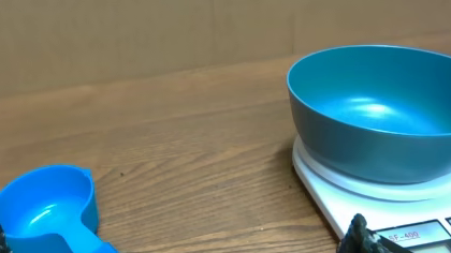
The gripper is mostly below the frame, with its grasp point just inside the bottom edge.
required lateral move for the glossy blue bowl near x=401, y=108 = right
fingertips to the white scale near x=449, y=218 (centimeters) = 27.5
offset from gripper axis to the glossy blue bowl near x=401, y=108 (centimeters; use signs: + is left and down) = -22.7, +7.5
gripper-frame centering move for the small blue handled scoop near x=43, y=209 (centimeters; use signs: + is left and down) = +13.1, +15.4
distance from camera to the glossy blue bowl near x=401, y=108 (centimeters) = 35.5
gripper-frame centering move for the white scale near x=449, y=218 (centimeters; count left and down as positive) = -21.0, +11.5
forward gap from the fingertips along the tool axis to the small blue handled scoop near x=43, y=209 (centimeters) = 19.1
